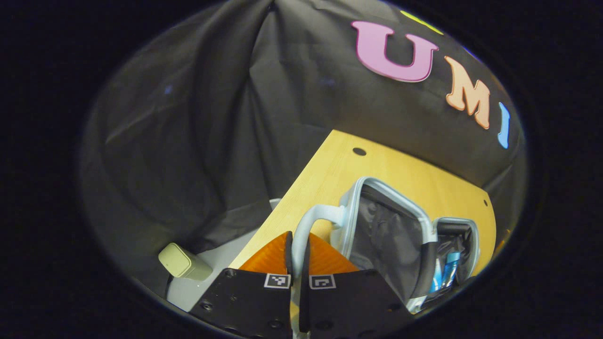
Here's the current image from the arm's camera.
From where this photo was taken, how far away is the spot at (198, 139)?
[A] 279 mm
[B] 440 mm
=> [B] 440 mm
At what distance from the camera does the spot at (279, 230) appear?
[A] 168 mm
[B] 71 mm
[C] 109 mm
[D] 259 mm
=> [D] 259 mm
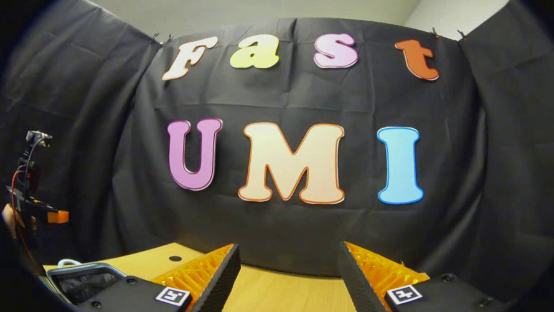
From where this photo was taken, how far away is the spot at (180, 146)?
[A] 449 mm
[B] 798 mm
=> [B] 798 mm
At what distance from the camera does the spot at (320, 289) appear?
[A] 341 mm
[B] 552 mm
=> [B] 552 mm
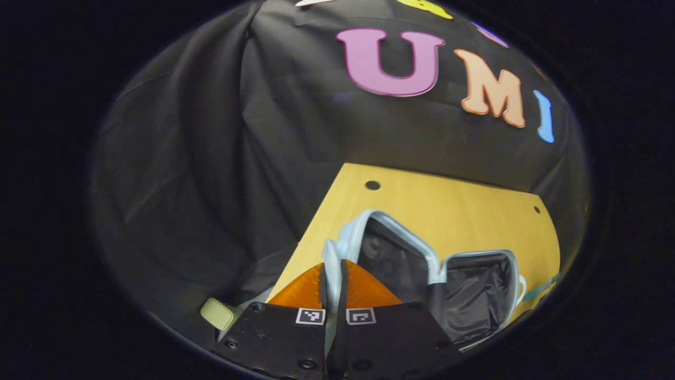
From where this photo was taken, how far away is the spot at (370, 82)?
[A] 242 mm
[B] 401 mm
=> [B] 401 mm
At what distance from the camera does the spot at (269, 208) appear?
[A] 783 mm
[B] 1480 mm
=> [A] 783 mm
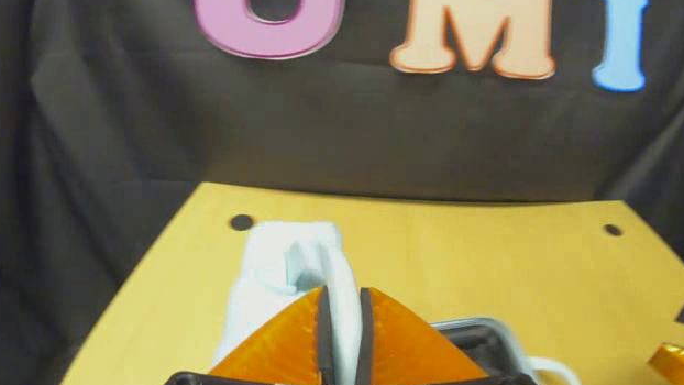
From where this photo was taken, how far away is the spot at (242, 220)?
[A] 1412 mm
[B] 460 mm
[C] 972 mm
[D] 669 mm
=> [D] 669 mm
At what distance from the camera does the spot at (127, 349) appear?
[A] 702 mm
[B] 382 mm
=> [B] 382 mm
